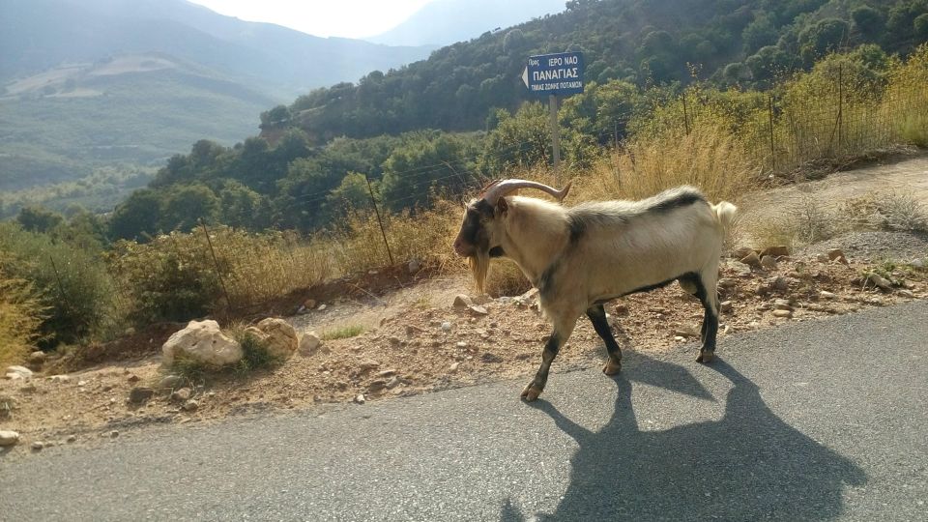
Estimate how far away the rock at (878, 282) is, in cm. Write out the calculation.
Endpoints: (867, 274), (892, 289)
Physical size ≈ 29.5 cm
Size in the image = sqrt((892 - 867)^2 + (289 - 274)^2) = 29 px
Focal length ≈ 580 px
Distance = focal length * physical size / size in the image = 580 * 29.5 / 29 = 590.0 cm
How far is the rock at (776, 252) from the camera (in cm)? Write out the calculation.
Endpoints: (759, 252), (789, 252)
Physical size ≈ 35.3 cm
Size in the image = 789 - 759 = 30 px
Distance = focal length * physical size / size in the image = 580 * 35.3 / 30 = 682.5 cm
